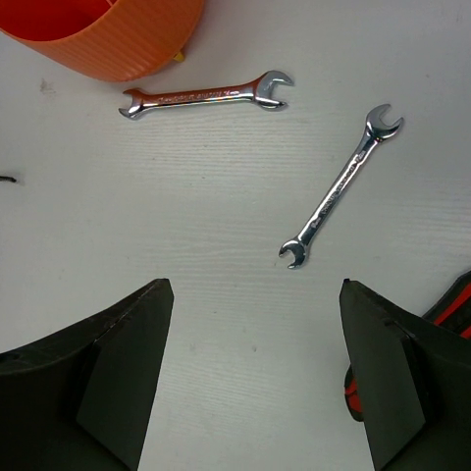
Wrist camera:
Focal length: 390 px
The horizontal offset in the image from the tool tip to the level wrench at (203, 95) is 4.2 cm left.
The horizontal offset in the image from the tool tip to the tub at (120, 44) is 9.0 cm left.
In the gripper's forward direction, the gap from the tips to the level wrench at (203, 95) measures 20.5 cm.
The tub at (120, 44) has a depth from the camera of 25.5 cm.
